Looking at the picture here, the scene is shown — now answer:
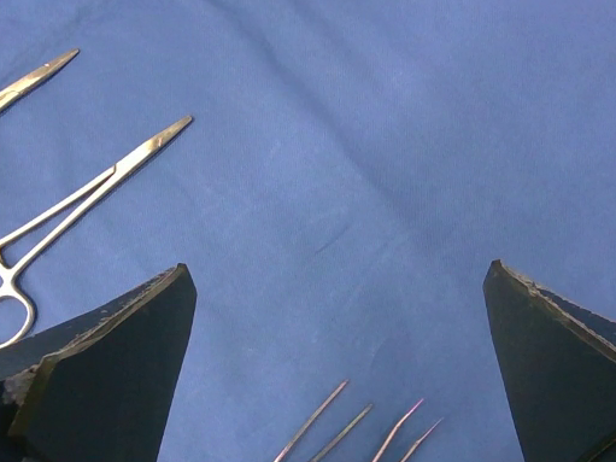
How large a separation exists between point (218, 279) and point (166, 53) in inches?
4.64

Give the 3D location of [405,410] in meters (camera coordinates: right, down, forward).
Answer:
(0.043, 0.079, 0.228)

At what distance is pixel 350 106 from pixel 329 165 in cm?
3.2

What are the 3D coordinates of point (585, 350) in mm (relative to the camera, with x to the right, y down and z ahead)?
(47, 20, 86)

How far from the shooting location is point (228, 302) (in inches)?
9.55

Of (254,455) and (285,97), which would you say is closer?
(254,455)

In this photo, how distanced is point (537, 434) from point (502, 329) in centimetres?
2.9

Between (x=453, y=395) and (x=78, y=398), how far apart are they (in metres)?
0.178

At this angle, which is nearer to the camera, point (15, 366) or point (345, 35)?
point (15, 366)

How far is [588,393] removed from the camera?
85 millimetres

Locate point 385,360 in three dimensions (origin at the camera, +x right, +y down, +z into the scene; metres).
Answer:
(0.035, 0.058, 0.233)

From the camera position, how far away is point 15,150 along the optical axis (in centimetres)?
26.4

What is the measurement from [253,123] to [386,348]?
0.124 meters

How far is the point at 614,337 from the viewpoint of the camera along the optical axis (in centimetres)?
8.9

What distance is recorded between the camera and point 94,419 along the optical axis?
9.4 cm

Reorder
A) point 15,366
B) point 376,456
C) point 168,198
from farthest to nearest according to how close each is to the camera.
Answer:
1. point 168,198
2. point 376,456
3. point 15,366

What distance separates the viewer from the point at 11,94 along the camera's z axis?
0.267 m

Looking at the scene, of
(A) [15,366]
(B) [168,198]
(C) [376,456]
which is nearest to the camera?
(A) [15,366]

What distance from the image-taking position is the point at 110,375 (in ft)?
0.328

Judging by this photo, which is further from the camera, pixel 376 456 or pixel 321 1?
pixel 321 1

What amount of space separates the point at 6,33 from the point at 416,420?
27.8 centimetres

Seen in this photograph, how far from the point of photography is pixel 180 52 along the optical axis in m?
0.266

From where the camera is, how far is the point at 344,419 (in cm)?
23.0
